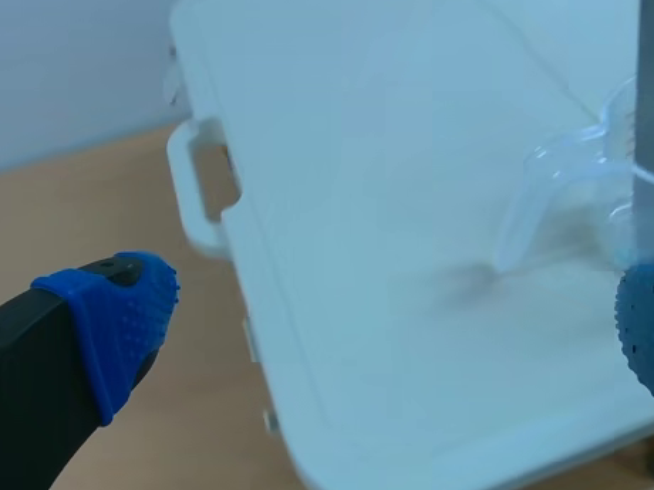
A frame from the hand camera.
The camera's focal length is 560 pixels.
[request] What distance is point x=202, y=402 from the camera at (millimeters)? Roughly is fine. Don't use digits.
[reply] Five hundred forty-one millimetres.
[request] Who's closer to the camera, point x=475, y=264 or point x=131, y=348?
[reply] Point x=131, y=348.
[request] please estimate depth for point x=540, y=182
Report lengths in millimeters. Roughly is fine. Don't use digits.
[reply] Three hundred fifty-five millimetres.
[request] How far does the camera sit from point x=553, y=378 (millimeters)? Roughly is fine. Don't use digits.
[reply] Two hundred seventy-six millimetres.
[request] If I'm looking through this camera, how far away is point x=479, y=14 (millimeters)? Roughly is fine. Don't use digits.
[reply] Five hundred seven millimetres.
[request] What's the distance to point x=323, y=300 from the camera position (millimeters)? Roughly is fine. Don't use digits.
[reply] Three hundred twenty-one millimetres.
